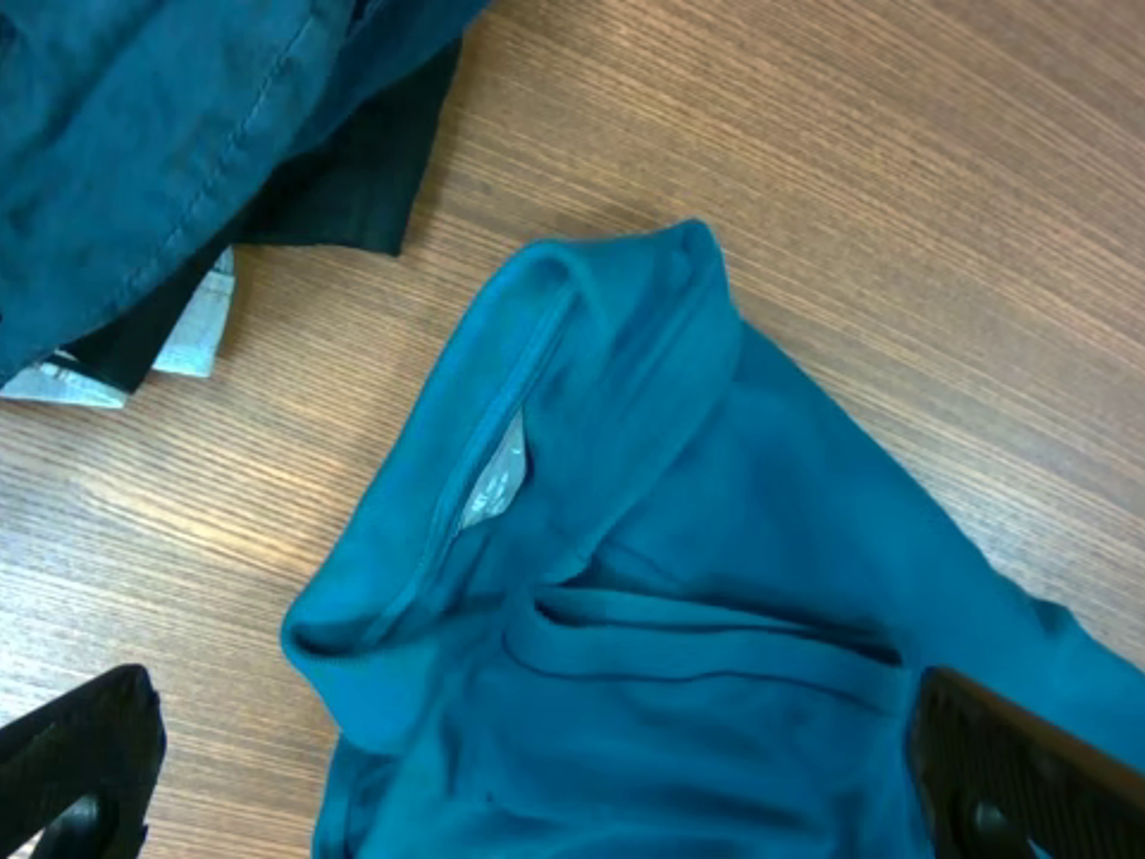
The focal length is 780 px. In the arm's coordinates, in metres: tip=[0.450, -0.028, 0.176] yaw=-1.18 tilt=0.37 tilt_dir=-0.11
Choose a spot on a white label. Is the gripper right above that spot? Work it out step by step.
White label: pixel (494, 476)
Where the gripper would land: (444, 463)
Offset right in the image ≈ 0.017 m
Offset up in the image ≈ -0.005 m
Image right, in the arm's axes = (cos(yaw), sin(yaw)) = (cos(-1.18), sin(-1.18)) = (0.381, -0.925)
Image up, in the arm's axes = (-sin(yaw), cos(yaw)) = (0.925, 0.381)
Move = offset right × image right + offset up × image up = 0.017 × (0.381, -0.925) + (-0.005) × (0.925, 0.381) = (0.002, -0.018) m
Goal = tip + move = (0.450, -0.028) + (0.002, -0.018) = (0.452, -0.046) m
Distance to move = √(0.002² + (-0.018)²) = 0.018 m
Lined up (within 0.02 m)? 0.018 < 0.02, so yes
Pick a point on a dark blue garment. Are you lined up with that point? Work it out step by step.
Dark blue garment: pixel (134, 144)
Where the gripper would land: (444, 463)
Offset right in the image ≈ -0.073 m
Offset up in the image ≈ 0.085 m
Image right, in the arm's axes = (cos(yaw), sin(yaw)) = (cos(-1.18), sin(-1.18)) = (0.381, -0.925)
Image up, in the arm's axes = (-sin(yaw), cos(yaw)) = (0.925, 0.381)
Move = offset right × image right + offset up × image up = -0.073 × (0.381, -0.925) + 0.085 × (0.925, 0.381) = (0.051, 0.100) m
Goal = tip + move = (0.450, -0.028) + (0.051, 0.100) = (0.501, 0.072) m
Distance to move = √(0.051² + 0.100²) = 0.112 m
Lined up (within 0.02 m)? 0.112 ≥ 0.02, so no
